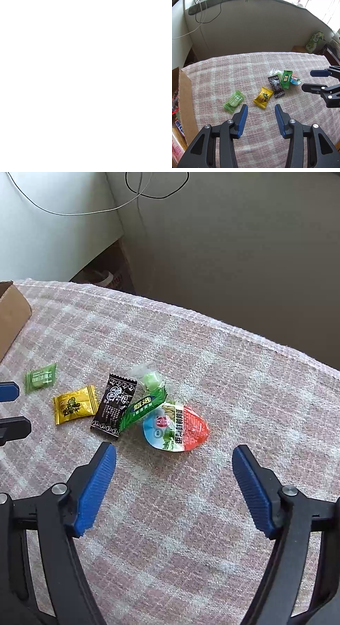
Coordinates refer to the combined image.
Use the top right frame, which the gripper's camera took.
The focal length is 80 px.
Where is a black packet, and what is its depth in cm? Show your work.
Pixel: (276, 86)
Edge pixels: (272, 75), (280, 96)
Span in the image = √((280 − 272)² + (96 − 75)²) = 22 px
Actual span ≈ 5.3 cm
Distance from the camera = focal length × actual span ÷ span in the image = 80 × 5.3 ÷ 22 = 19.3 cm
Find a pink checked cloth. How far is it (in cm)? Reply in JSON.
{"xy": [295, 113], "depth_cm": 17.0}
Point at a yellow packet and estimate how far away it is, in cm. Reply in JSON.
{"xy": [263, 98], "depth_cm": 16.2}
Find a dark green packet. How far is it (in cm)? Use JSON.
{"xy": [286, 79], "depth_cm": 18.6}
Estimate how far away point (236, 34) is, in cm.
46.1
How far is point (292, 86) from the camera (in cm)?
20.2
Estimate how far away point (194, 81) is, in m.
0.155
